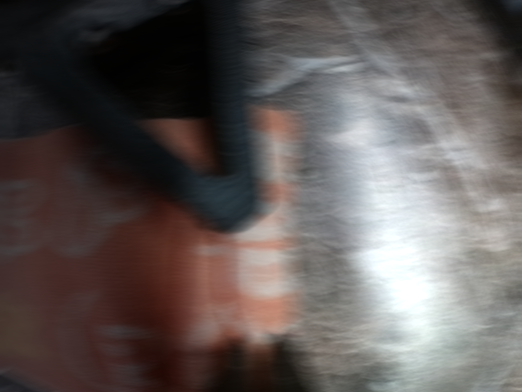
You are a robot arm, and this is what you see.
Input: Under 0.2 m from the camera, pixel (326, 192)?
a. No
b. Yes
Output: b. Yes
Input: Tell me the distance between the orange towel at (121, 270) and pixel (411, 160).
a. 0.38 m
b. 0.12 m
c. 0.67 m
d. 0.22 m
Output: b. 0.12 m
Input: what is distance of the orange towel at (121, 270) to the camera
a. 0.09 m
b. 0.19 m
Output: a. 0.09 m
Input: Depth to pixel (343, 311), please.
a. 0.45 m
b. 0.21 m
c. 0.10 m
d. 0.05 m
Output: c. 0.10 m
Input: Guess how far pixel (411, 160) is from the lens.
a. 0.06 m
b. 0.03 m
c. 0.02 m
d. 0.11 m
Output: d. 0.11 m
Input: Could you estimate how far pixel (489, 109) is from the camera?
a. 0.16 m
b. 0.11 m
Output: b. 0.11 m
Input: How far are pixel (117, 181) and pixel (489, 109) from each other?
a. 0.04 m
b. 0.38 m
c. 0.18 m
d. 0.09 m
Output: c. 0.18 m
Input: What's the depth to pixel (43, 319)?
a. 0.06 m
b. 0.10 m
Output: b. 0.10 m
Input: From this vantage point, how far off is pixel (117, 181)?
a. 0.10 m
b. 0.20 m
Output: a. 0.10 m
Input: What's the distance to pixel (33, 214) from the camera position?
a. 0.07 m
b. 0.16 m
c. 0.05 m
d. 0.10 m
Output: d. 0.10 m
